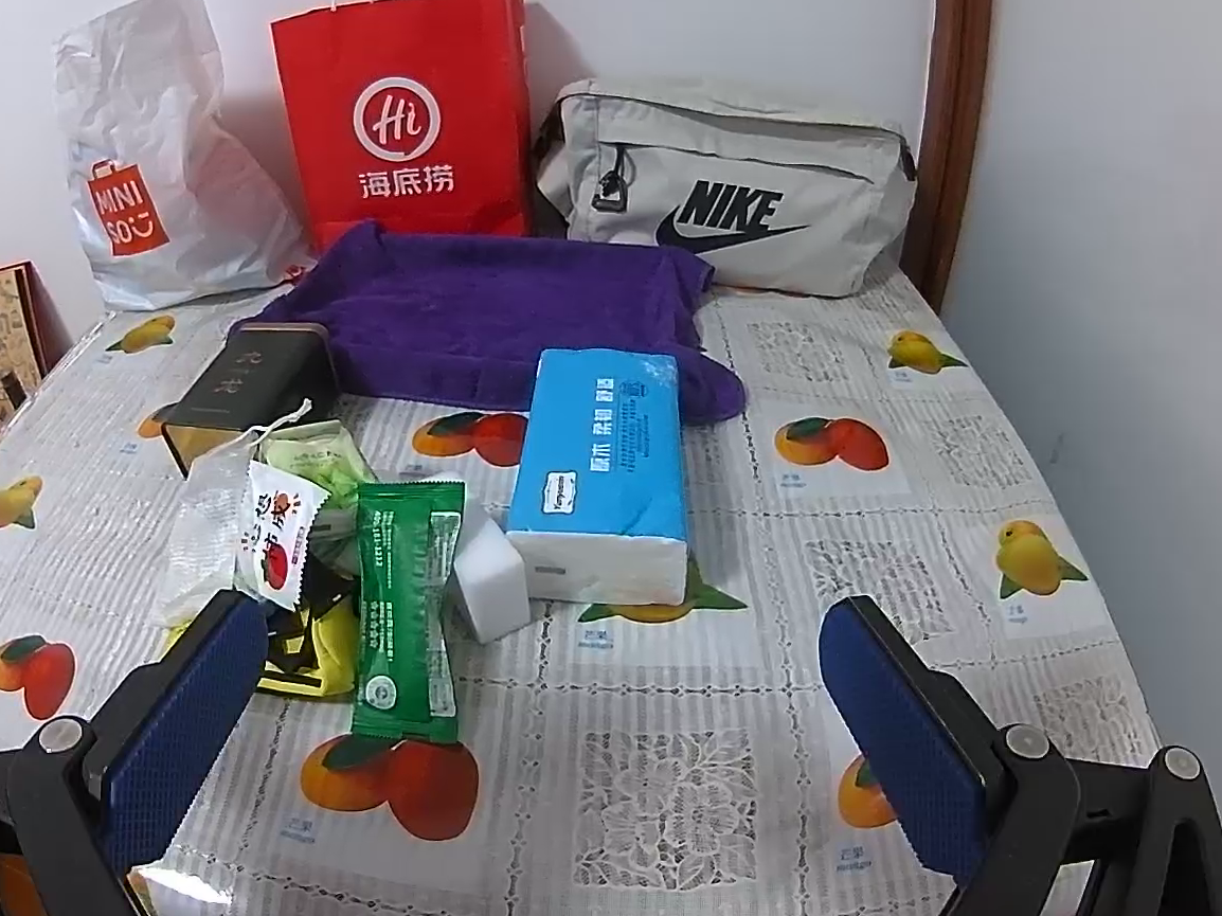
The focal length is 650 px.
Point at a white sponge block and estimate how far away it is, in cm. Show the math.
Location: (491, 599)
Opposite edges: (480, 505), (496, 638)
Size in the image = √((496 - 480)² + (638 - 505)²) = 134 px
Real size ≈ 6.8 cm
Depth = focal length × real size / size in the image = 650 × 6.8 / 134 = 33.0 cm
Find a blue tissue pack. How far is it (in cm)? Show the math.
Location: (597, 495)
Opposite edges: (518, 476), (681, 476)
Size in the image = 681 - 518 = 163 px
Real size ≈ 8.4 cm
Depth = focal length × real size / size in the image = 650 × 8.4 / 163 = 33.5 cm
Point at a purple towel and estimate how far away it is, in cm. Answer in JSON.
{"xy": [427, 318], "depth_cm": 56.2}
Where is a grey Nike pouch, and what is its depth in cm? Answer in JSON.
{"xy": [786, 194], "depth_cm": 54.7}
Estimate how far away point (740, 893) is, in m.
0.21
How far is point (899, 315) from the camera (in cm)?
56.3
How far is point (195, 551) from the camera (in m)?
0.32
